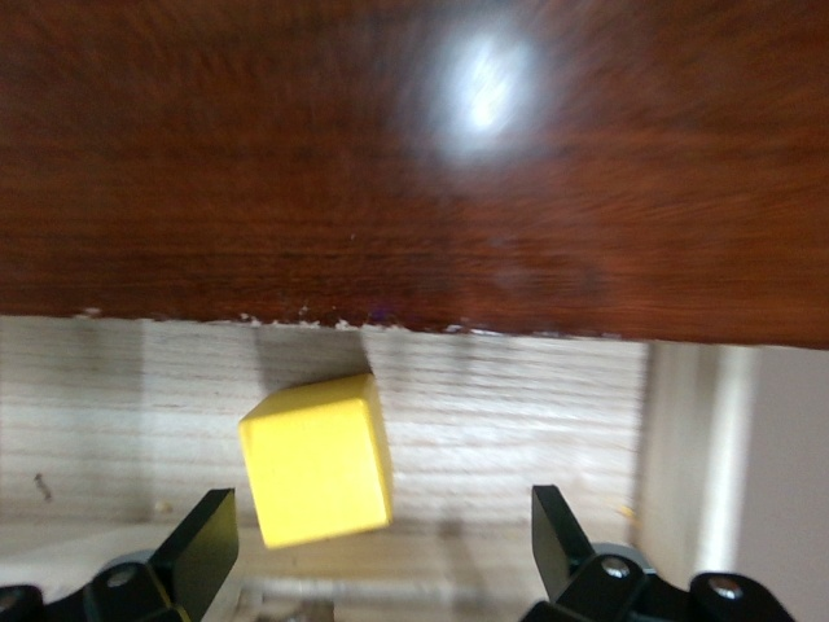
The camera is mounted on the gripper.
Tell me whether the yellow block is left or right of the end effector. Left for the yellow block.
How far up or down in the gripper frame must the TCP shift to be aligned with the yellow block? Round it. Estimate: 1 centimeter up.
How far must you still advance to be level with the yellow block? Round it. Still 2 centimeters.
